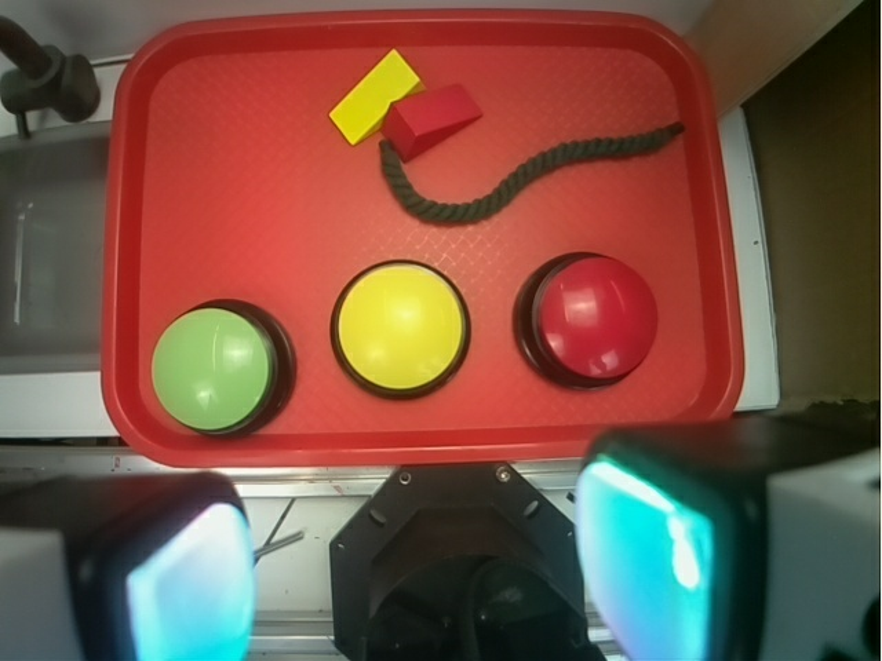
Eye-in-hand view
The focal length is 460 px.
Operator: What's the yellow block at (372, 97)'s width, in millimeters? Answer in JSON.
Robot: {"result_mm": 25}
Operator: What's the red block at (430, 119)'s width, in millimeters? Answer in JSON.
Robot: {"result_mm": 34}
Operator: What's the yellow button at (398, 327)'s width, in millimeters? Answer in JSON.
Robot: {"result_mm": 78}
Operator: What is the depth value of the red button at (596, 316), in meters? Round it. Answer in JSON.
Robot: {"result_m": 0.26}
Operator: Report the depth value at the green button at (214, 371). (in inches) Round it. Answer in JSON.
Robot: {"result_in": 10}
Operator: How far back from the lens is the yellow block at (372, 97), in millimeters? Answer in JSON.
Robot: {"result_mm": 295}
